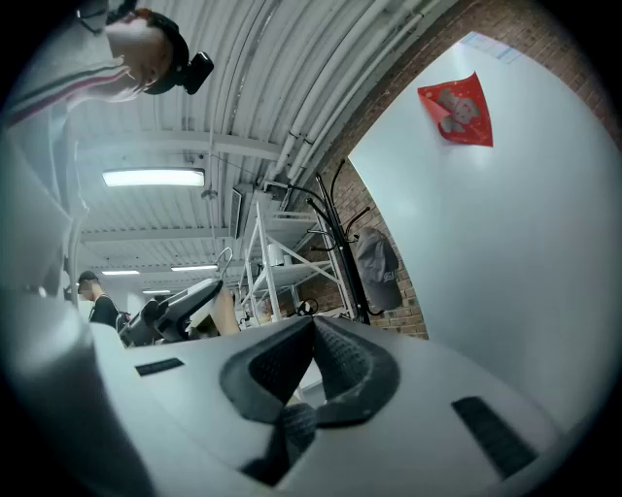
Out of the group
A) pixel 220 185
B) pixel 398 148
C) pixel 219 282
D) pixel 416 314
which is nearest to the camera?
pixel 219 282

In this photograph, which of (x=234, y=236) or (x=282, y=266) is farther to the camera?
(x=234, y=236)

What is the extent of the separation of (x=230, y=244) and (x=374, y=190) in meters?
3.570

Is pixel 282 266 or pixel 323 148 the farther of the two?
pixel 323 148

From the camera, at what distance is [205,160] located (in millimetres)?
1396

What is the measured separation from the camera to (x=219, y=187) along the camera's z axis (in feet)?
6.051

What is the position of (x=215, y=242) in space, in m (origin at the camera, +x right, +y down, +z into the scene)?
(-1.971, -0.077, 2.681)

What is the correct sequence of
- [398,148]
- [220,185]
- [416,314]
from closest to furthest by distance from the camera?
[398,148] → [416,314] → [220,185]

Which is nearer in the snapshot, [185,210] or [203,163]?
[203,163]

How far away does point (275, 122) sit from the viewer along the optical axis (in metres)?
1.300

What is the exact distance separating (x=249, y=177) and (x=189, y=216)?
53.71 inches

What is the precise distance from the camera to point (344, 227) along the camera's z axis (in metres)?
1.287

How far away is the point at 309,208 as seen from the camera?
5.794 feet

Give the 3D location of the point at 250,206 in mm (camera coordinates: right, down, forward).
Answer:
(-901, -581, 2013)

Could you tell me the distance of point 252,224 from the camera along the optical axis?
2389mm

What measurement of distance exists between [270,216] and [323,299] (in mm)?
1070

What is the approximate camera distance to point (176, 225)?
84.71 inches

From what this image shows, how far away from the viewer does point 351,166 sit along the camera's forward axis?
46.11 inches

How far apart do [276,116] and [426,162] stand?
1668mm

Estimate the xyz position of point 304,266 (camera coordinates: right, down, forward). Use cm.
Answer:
(-5.9, 16.6, 117.6)

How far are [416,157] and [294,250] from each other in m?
1.867

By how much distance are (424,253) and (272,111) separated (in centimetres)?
179.7

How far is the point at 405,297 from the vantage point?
0.857 meters
